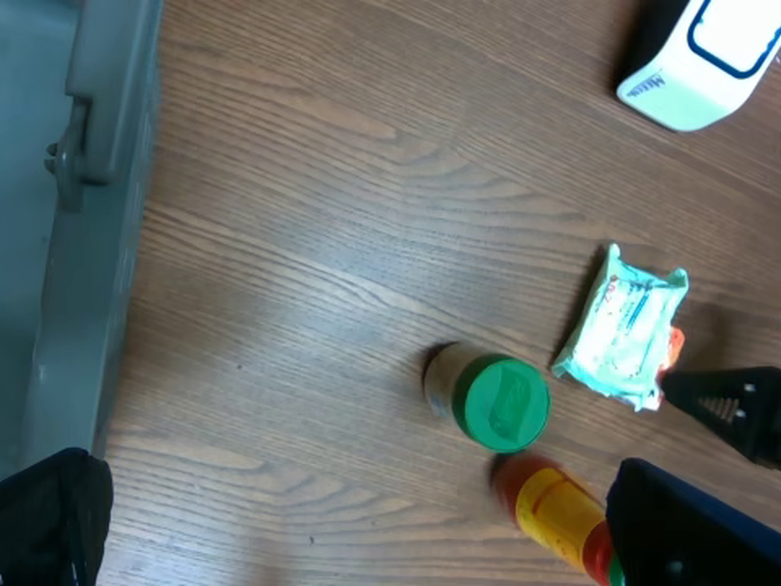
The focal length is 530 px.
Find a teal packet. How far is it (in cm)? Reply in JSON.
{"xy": [615, 350], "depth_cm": 44.2}
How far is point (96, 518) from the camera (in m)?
0.10
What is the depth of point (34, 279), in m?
0.37
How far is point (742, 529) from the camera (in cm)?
6.7
